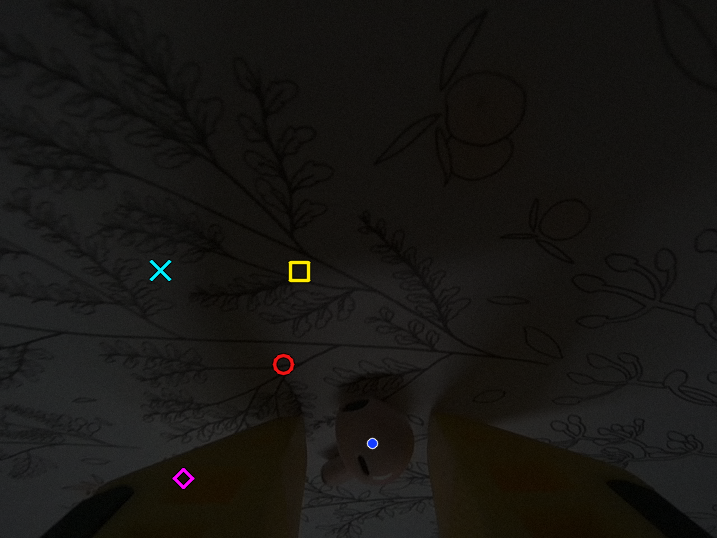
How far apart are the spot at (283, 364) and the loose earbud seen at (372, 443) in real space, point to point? 2.2 cm
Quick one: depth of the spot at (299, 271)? 6.7 cm
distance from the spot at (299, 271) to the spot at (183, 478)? 3.7 cm
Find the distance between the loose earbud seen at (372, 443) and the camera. 8.0 cm
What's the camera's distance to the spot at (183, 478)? 6.8 cm
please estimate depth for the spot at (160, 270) 6.7 cm
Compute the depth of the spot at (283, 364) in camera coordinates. 8.1 cm
